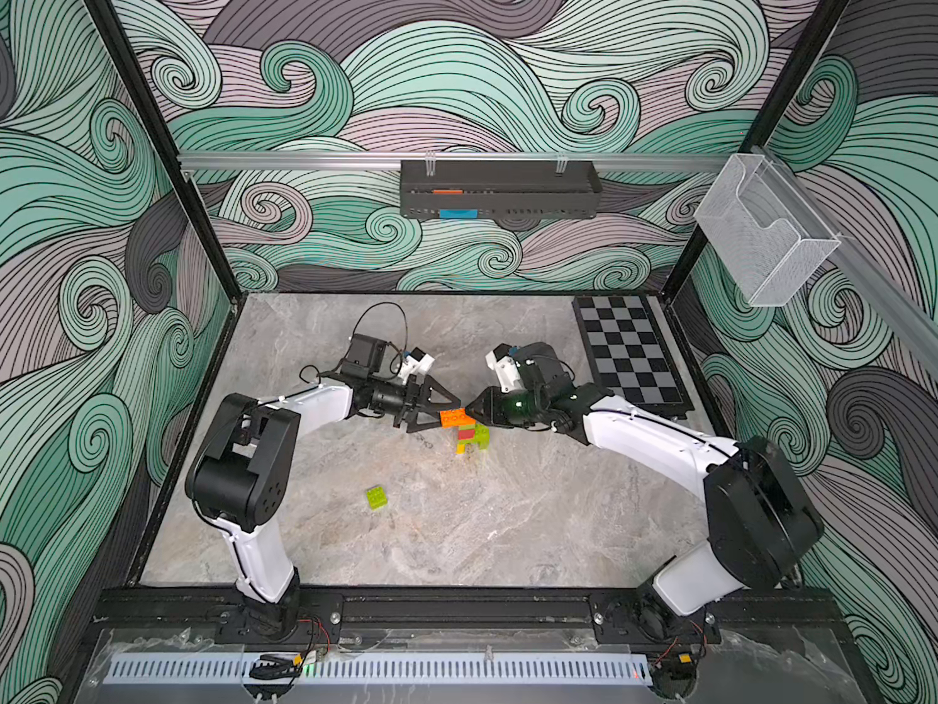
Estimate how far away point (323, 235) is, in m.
1.156
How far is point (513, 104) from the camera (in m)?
0.903
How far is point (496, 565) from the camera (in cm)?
80.8
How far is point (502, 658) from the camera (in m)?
0.712
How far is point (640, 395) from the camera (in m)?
0.988
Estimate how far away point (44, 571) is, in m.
0.662
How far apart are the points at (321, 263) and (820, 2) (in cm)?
111.6
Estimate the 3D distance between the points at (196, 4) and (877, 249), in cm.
116.3
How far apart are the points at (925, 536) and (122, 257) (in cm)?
132.9
